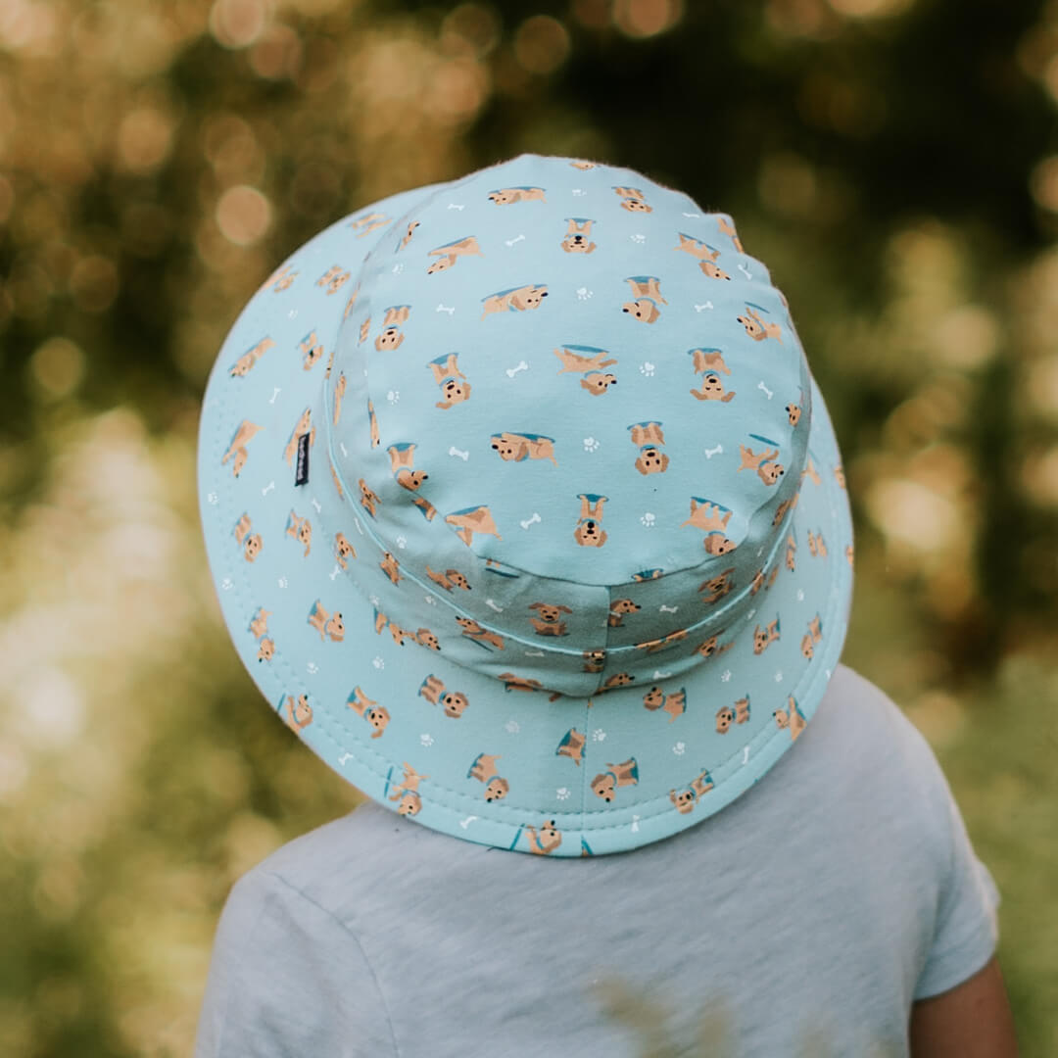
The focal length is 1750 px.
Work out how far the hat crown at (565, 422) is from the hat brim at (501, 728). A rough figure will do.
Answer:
Roughly 13 cm in a straight line.
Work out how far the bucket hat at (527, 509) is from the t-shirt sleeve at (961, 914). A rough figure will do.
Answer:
Roughly 32 cm in a straight line.
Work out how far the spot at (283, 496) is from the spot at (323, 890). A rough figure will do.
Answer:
Roughly 16 cm in a straight line.
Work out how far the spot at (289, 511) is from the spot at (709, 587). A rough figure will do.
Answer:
Roughly 19 cm in a straight line.
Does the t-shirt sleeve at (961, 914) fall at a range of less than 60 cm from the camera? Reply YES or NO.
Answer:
NO
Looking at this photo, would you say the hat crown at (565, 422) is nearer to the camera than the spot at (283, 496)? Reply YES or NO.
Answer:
YES
